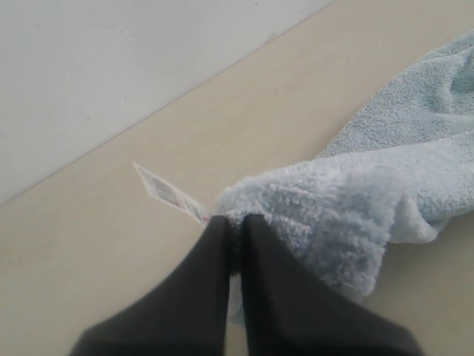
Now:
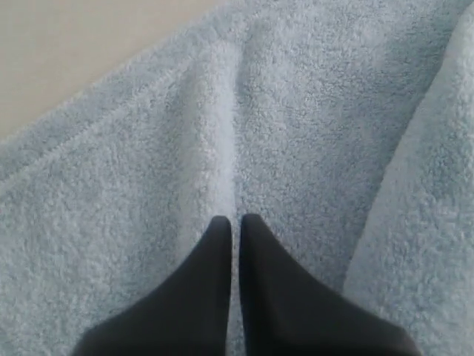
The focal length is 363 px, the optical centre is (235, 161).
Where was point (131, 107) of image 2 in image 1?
hidden
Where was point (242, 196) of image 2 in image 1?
hidden
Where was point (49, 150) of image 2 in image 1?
hidden
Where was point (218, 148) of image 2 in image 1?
hidden
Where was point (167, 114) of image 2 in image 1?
hidden
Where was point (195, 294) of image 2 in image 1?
on the gripper
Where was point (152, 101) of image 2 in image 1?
hidden
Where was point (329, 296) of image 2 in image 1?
on the gripper
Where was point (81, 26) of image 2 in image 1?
[193, 190]
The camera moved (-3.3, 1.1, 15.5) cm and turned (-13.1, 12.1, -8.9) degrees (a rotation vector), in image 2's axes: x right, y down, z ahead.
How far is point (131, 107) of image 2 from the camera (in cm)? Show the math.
In image 1: hidden, so can't triangulate
Estimated depth ≈ 20.6 cm
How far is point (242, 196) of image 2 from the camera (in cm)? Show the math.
In image 1: hidden, so can't triangulate
Estimated depth ≈ 18.9 cm
